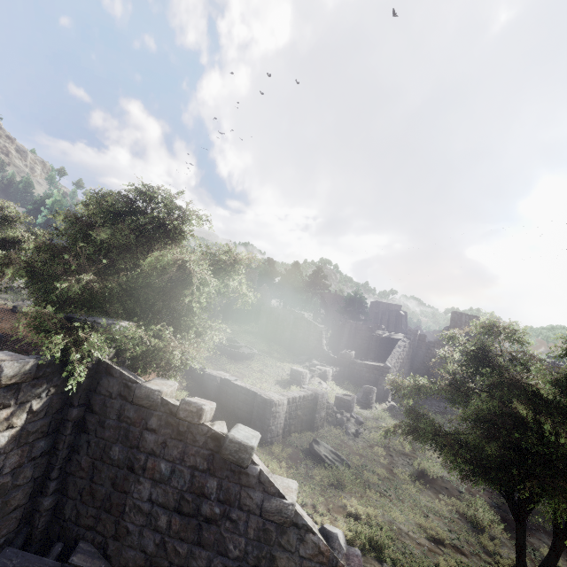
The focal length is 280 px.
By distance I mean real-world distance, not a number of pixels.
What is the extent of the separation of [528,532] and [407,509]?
5967 mm

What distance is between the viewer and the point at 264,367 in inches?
1144

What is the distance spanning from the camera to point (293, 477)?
44.0ft

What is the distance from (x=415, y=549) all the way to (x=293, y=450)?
6.70 meters

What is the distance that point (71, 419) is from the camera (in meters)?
6.66

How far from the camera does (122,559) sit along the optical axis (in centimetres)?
625

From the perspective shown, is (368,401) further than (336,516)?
Yes

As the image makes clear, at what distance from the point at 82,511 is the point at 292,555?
192 inches

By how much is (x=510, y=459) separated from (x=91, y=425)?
13.0 m

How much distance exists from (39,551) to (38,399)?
3.60 m

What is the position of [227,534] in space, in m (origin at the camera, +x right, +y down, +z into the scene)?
(-1.20, 5.36, 6.05)

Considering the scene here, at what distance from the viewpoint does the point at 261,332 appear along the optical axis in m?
43.5

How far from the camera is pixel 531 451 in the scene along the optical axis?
8.78 metres

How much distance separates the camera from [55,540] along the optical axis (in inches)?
257

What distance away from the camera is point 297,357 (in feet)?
123

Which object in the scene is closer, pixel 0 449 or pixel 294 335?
pixel 0 449

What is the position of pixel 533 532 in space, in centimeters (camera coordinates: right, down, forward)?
(1209, 1200, 1370)

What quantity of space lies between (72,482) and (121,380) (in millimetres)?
2547

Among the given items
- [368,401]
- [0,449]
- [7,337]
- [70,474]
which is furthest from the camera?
[368,401]

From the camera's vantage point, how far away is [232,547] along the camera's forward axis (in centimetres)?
600

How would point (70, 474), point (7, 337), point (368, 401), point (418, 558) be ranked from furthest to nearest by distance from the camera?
point (368, 401) > point (7, 337) > point (418, 558) > point (70, 474)

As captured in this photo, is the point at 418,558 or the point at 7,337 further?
the point at 7,337

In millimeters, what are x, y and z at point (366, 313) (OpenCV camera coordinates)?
(14765, 5290, 50531)
